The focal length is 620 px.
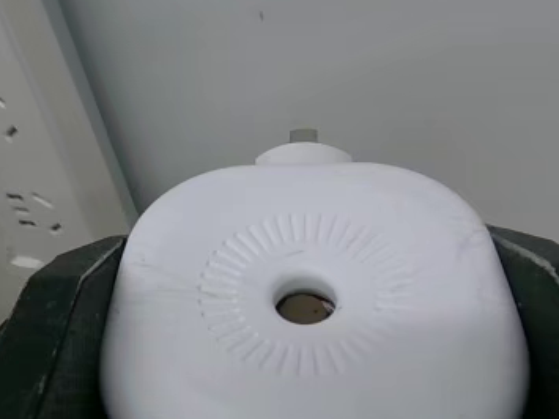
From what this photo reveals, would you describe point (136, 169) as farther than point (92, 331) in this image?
Yes

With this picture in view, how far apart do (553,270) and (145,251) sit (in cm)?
5.4

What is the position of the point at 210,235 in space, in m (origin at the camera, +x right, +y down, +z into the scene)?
(-0.010, 0.004, 0.090)

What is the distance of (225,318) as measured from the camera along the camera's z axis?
7.9 cm

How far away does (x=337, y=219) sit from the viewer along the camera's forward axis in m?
0.091

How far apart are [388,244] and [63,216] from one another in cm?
15.7

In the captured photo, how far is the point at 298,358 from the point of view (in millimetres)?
74

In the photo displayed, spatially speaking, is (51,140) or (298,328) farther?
(51,140)

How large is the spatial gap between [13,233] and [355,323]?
18.9 cm

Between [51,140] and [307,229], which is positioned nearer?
[307,229]

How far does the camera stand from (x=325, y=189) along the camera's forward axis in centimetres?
9.6

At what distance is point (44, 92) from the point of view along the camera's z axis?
0.609ft

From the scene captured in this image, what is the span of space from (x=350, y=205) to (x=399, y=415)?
3.3cm

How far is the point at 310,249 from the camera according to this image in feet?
0.288

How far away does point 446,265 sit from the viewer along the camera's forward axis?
8.3 centimetres

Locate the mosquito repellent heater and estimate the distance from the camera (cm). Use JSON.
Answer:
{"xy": [312, 344], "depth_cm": 7.6}

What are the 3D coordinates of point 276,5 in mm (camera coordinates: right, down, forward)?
(-1, -64, 190)

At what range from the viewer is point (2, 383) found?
61 millimetres
